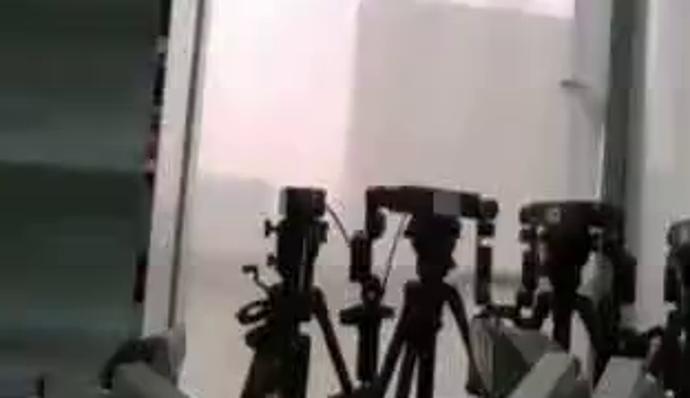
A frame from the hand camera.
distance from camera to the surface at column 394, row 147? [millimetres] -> Approximately 1819 millimetres
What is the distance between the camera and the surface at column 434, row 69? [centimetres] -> Approximately 184.6 centimetres
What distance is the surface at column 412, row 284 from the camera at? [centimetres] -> Approximately 138.0 centimetres
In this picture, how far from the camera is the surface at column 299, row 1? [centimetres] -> Approximately 179.6 centimetres
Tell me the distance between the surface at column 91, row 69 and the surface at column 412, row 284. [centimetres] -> Approximately 80.1 centimetres
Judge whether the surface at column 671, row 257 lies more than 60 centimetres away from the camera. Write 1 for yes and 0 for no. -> 1
